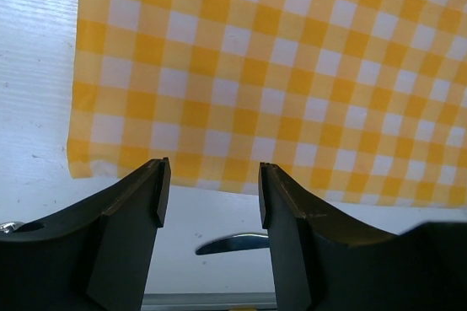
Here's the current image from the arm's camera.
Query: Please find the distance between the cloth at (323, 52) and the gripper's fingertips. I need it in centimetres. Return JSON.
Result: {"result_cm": 24.0}
